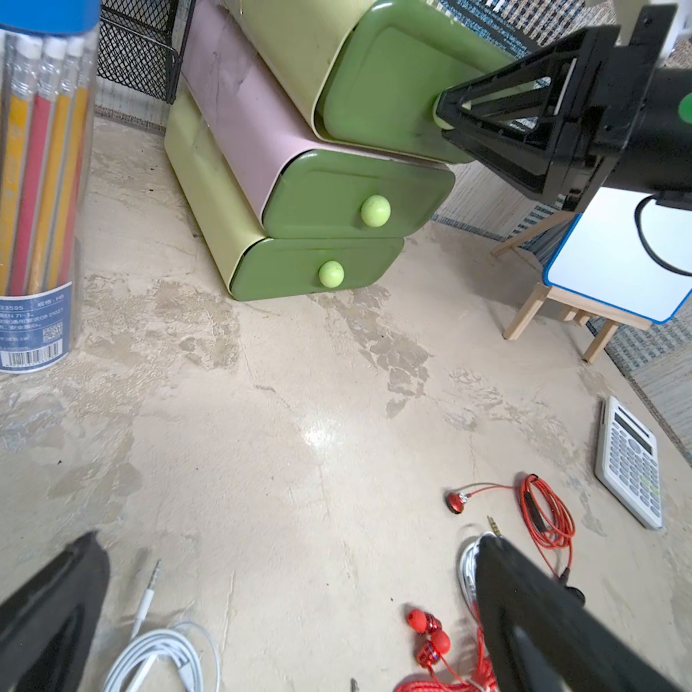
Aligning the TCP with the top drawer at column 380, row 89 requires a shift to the right.
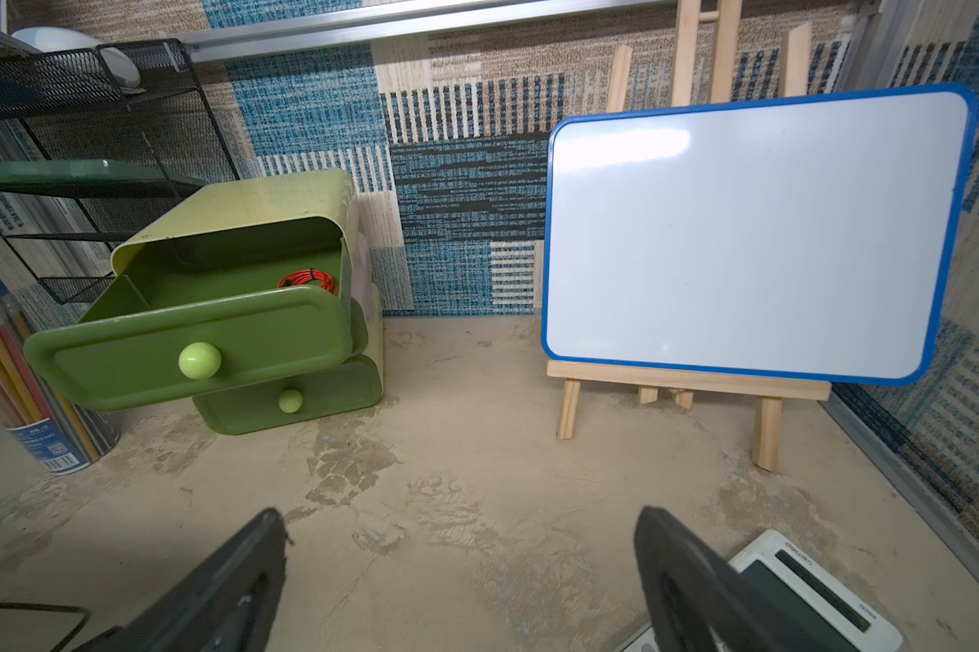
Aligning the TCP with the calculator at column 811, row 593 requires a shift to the right.
